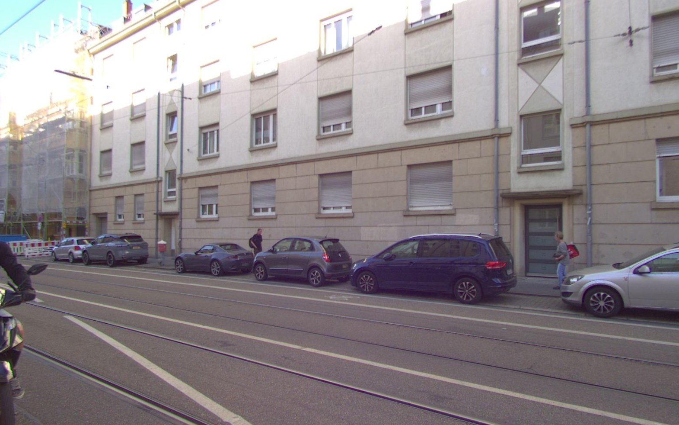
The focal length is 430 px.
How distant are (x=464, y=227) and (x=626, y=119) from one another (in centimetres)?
522

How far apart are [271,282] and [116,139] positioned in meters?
20.0

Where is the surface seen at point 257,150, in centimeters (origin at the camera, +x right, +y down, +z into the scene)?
(-390, -285, 2038)

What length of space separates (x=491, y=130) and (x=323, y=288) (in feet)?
23.7

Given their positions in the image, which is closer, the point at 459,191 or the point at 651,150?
the point at 651,150

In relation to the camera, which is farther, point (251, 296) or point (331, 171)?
point (331, 171)

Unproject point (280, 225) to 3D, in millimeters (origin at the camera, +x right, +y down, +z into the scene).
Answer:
(-2660, 564, 19325)

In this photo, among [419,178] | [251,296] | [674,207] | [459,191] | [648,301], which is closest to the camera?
[648,301]

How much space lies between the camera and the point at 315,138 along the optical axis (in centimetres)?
1833

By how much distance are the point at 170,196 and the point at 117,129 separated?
6.89 m

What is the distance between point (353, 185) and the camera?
56.3 feet

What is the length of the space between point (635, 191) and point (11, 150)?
154ft

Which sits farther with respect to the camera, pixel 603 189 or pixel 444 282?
pixel 603 189

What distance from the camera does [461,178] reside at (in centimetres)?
1466

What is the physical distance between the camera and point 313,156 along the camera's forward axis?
18.3m

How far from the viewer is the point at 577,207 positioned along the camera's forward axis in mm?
12741

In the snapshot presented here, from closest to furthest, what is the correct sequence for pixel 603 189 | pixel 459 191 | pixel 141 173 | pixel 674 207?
pixel 674 207, pixel 603 189, pixel 459 191, pixel 141 173

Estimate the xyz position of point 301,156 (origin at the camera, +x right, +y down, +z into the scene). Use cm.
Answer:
(-171, -239, 1884)

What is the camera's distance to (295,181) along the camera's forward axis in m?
18.9

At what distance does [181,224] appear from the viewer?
23684mm

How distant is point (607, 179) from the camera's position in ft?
40.5

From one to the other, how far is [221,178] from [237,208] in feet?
6.37

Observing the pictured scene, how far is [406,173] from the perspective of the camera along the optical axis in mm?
15915
